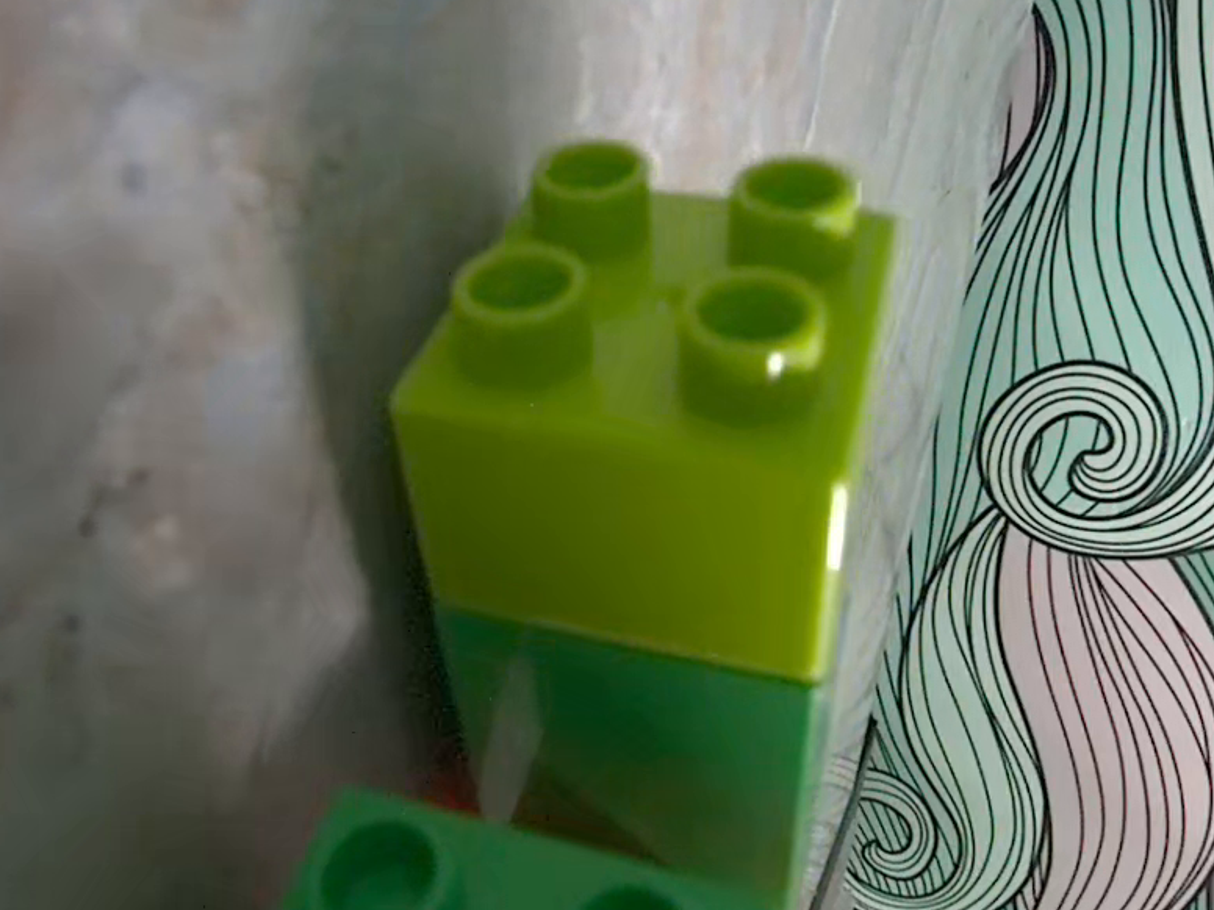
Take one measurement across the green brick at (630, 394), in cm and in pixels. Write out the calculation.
Real size ≈ 3.3 cm
Opposite edges: (414, 362), (860, 428)
Size in the image = √((860 − 414)² + (428 − 362)²) = 451 px
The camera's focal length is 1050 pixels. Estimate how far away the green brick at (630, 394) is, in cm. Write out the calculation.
Distance = focal length × real size ÷ size in the image = 1050 × 3.3 ÷ 451 = 7.7 cm
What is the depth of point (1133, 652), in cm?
67.4
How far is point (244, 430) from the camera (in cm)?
7.1
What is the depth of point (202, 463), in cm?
6.9
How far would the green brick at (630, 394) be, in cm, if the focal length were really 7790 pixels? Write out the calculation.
Distance = focal length × real size ÷ size in the image = 7790 × 3.3 ÷ 451 = 57.0 cm
